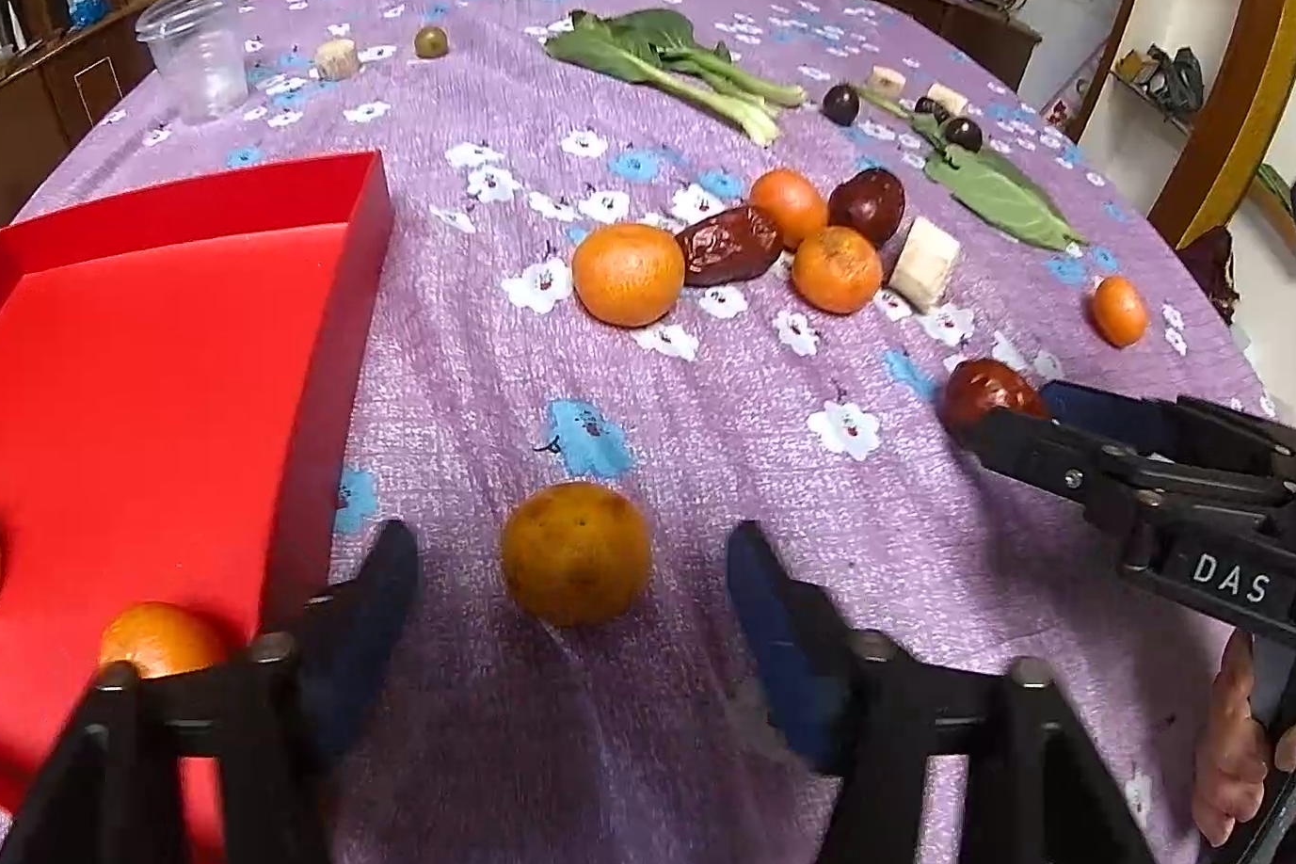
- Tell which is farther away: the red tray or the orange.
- the red tray
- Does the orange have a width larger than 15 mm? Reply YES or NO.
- YES
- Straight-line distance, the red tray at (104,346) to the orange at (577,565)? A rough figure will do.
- 204 mm
